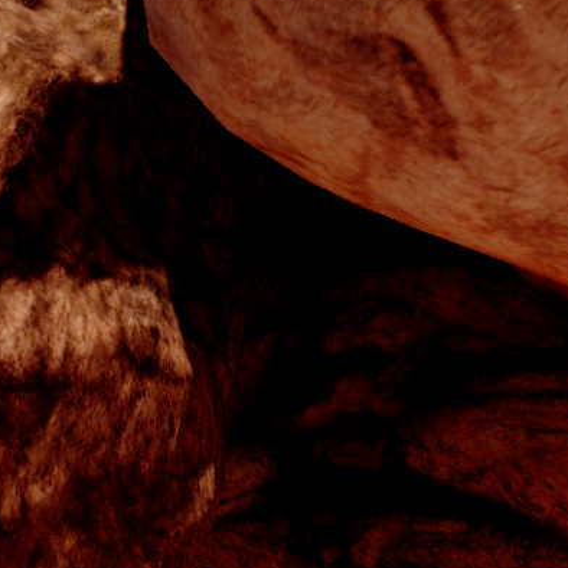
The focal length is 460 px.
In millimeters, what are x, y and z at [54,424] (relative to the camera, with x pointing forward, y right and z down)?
(4770, -2448, 1468)

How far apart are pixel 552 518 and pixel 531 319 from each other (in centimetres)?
293

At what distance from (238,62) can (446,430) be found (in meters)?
6.81

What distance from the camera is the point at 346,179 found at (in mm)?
4492

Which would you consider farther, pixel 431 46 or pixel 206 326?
pixel 206 326

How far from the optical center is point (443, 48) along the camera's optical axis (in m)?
3.09

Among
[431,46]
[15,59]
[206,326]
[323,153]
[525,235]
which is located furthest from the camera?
[206,326]

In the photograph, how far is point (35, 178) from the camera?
4.88 m

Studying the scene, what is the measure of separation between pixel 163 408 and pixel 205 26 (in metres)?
4.75

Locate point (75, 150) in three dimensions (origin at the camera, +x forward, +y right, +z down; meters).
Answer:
(5.45, -2.68, -1.71)

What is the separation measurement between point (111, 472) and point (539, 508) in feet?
19.8

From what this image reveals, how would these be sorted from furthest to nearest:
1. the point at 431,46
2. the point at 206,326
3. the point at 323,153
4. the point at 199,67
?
1. the point at 206,326
2. the point at 199,67
3. the point at 323,153
4. the point at 431,46

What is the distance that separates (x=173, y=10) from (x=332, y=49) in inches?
76.3

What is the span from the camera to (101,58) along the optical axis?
604 cm

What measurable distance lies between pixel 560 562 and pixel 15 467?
718 cm

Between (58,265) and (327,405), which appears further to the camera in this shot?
(327,405)

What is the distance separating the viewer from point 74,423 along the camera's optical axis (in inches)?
196

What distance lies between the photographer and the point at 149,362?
6.17 metres

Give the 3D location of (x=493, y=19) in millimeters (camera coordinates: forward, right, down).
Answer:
(2881, 1272, -1644)

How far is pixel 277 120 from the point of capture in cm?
416

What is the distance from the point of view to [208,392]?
773 centimetres

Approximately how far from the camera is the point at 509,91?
3.11 m

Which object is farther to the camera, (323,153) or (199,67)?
(199,67)
